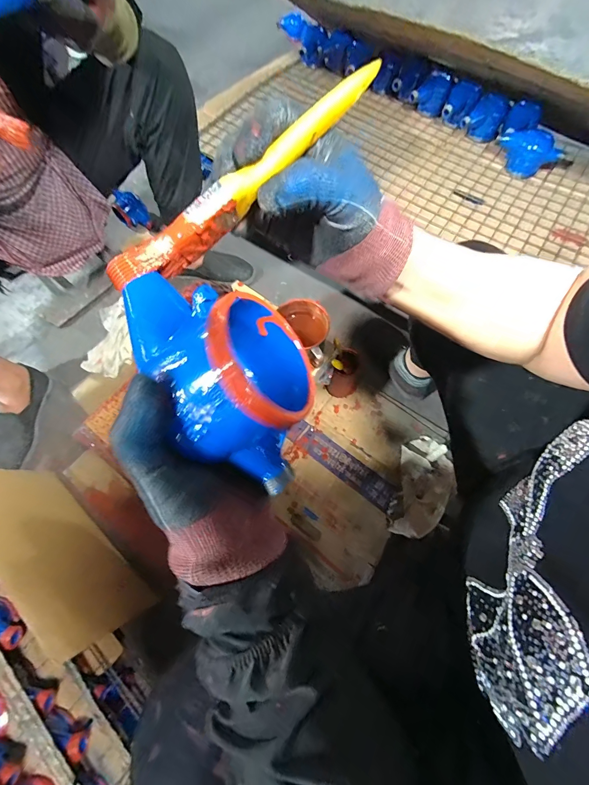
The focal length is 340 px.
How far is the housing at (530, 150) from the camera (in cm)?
87.4
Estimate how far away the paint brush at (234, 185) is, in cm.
20.0
